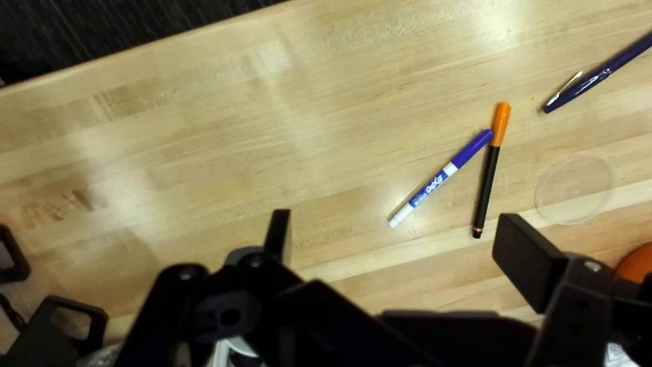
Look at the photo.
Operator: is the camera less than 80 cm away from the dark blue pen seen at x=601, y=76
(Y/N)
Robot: Y
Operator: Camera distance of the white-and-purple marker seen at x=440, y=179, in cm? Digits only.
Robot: 37.1
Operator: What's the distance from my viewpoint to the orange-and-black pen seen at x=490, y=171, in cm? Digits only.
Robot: 37.2
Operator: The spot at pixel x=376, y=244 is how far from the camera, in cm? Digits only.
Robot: 40.9
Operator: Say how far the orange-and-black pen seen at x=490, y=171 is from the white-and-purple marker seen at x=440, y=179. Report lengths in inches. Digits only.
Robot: 2.0
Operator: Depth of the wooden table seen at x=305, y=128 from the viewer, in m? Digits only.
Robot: 0.356
